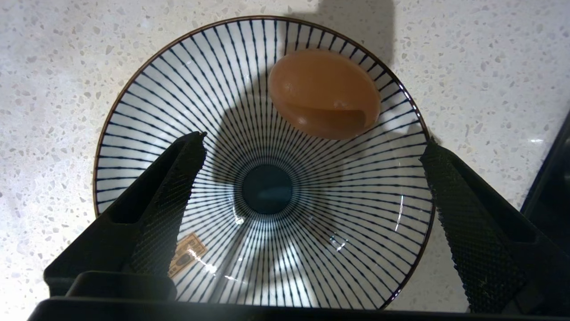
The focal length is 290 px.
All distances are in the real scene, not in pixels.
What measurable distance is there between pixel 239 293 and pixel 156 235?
0.356 feet

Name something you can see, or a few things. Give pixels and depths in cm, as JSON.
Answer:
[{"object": "orange-brown egg", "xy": [324, 93], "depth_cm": 13.8}, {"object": "striped plate", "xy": [133, 112], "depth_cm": 15.3}]

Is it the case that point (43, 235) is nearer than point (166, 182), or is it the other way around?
point (166, 182)

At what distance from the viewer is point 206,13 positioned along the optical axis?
6.92 inches

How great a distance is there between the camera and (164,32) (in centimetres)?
17.7

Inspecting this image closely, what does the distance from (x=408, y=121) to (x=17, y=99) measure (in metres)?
0.235

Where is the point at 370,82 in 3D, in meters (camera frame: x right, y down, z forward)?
(0.043, -0.039, 0.141)

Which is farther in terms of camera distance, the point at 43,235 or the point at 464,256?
the point at 43,235

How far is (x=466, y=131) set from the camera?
181mm

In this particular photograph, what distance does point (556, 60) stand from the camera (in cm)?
17.7

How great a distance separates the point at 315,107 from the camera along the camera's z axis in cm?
14.0

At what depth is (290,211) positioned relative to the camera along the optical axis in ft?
0.574

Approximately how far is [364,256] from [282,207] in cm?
5.6

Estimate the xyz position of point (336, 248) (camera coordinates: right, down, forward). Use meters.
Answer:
(0.031, 0.052, 0.173)

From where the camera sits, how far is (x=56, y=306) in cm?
4.9

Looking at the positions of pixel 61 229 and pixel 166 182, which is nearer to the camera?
pixel 166 182

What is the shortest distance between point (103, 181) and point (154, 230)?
0.313 feet

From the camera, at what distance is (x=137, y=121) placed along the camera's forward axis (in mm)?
155
